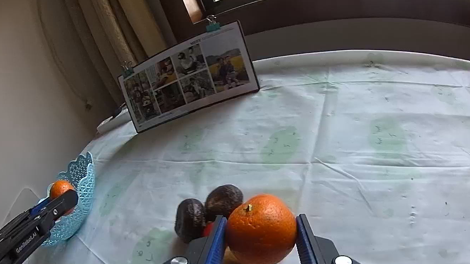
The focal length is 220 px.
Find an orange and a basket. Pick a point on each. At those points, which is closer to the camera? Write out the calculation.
Orange: at (262, 226), depth ≈ 10.1 cm
Basket: at (84, 186), depth ≈ 24.4 cm
Comparison: 10.1 < 24.4
Closer: orange
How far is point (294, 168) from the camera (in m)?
0.22
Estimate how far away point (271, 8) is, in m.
0.59
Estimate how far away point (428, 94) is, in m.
0.24
